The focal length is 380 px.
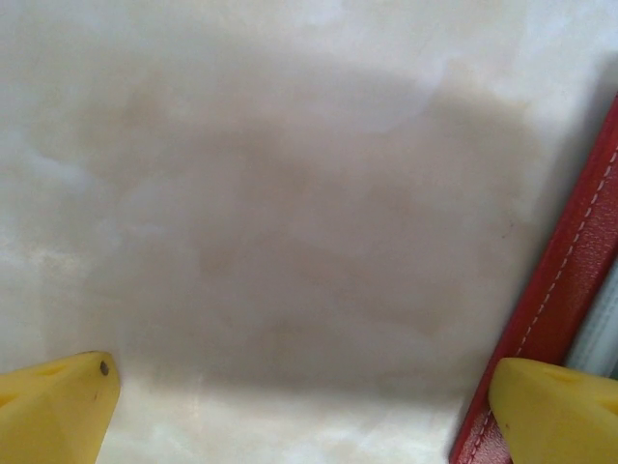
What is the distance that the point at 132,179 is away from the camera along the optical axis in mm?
86

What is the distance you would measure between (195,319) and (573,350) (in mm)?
89

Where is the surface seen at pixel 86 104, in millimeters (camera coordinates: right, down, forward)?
(-47, -29, 82)

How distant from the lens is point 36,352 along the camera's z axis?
0.096 m

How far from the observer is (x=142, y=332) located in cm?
9.4

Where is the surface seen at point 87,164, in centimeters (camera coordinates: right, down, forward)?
(-4.9, -1.6, 8.5)

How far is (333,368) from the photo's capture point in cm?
9.6

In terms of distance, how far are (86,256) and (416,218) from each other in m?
0.078

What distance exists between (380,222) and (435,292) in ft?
0.072

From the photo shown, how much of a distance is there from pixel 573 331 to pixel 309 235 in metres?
0.064

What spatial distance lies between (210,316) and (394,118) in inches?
2.48

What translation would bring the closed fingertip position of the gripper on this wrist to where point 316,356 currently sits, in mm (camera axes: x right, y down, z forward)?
(3, -4, 1)

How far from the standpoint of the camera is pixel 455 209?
0.283ft

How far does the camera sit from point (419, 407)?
9.8cm

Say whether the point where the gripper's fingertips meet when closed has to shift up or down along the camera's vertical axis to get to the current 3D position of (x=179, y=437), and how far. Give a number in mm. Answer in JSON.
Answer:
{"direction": "down", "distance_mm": 20}

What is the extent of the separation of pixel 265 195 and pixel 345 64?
0.033m

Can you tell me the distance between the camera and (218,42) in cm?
7.9

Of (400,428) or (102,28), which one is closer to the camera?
(102,28)

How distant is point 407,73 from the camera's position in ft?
0.263

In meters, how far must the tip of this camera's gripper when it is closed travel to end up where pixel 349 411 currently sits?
0.017

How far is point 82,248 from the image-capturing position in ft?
0.295

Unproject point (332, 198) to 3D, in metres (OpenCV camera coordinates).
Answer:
(0.007, -0.008, 0.086)

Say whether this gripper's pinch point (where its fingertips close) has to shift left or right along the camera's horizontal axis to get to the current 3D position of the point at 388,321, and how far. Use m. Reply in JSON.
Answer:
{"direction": "right", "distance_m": 0.020}
